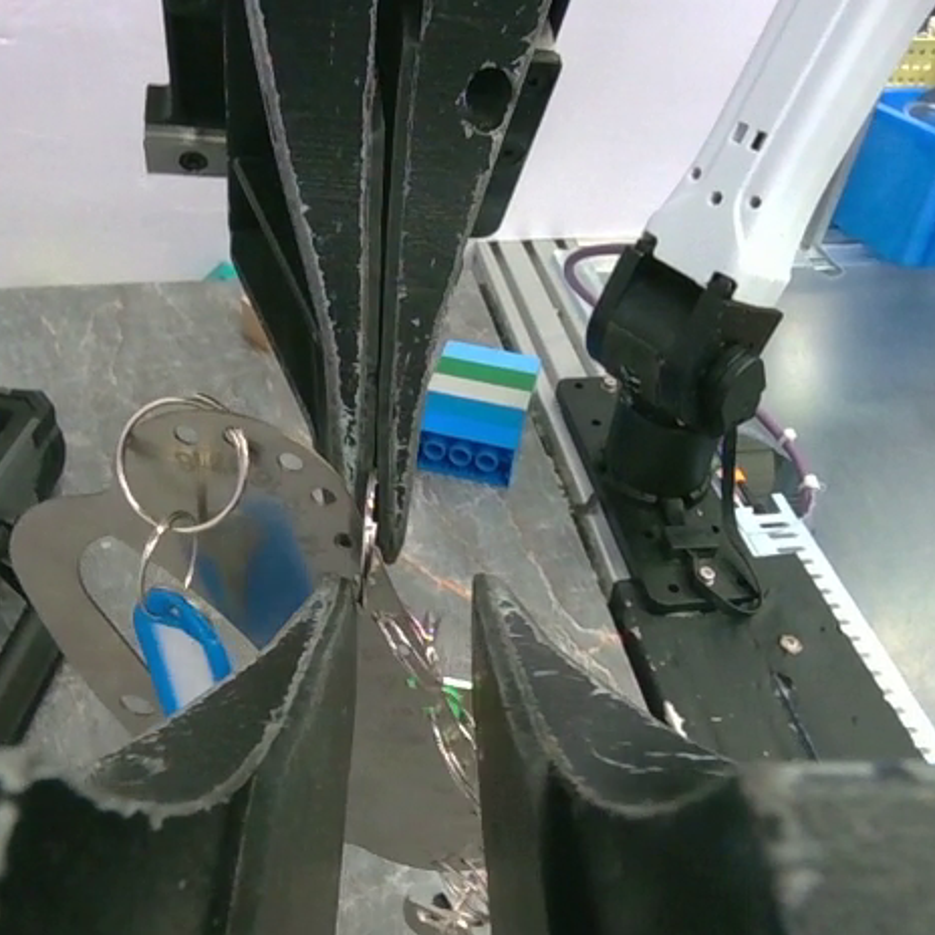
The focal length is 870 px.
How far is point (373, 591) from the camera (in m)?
0.159
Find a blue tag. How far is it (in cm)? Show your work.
Pixel: (186, 659)
Opposite edges: (143, 658), (214, 633)
Size in the image = √((214 - 143)² + (658 - 633)²) = 75 px
True size ≈ 1.5 cm
Depth = focal length × true size / size in the image = 870 × 1.5 / 75 = 17.4 cm
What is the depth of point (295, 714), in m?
0.090
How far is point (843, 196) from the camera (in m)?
0.791
